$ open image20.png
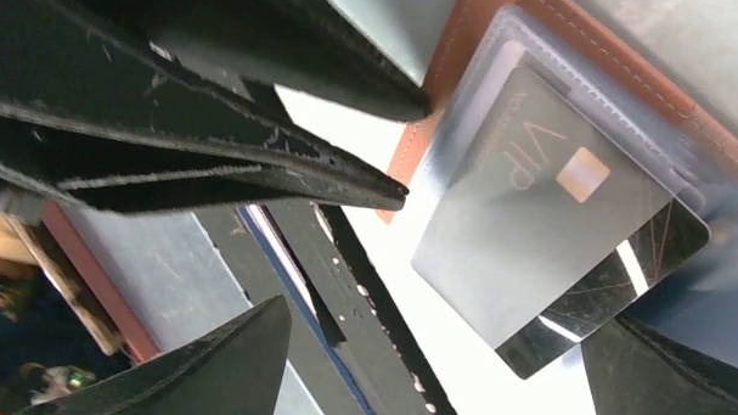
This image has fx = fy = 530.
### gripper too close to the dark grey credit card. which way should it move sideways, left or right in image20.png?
left

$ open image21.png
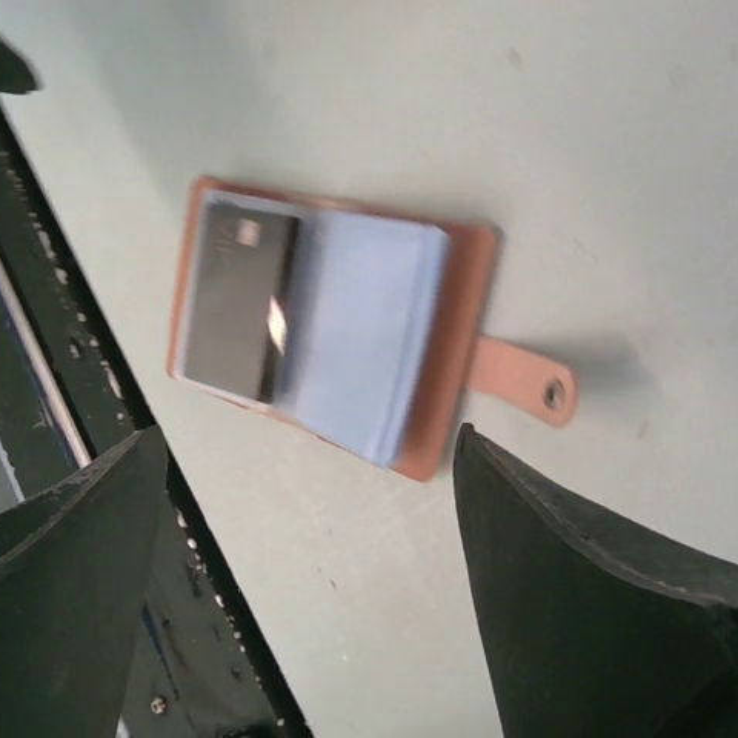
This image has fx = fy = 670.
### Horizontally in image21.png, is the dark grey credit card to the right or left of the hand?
left

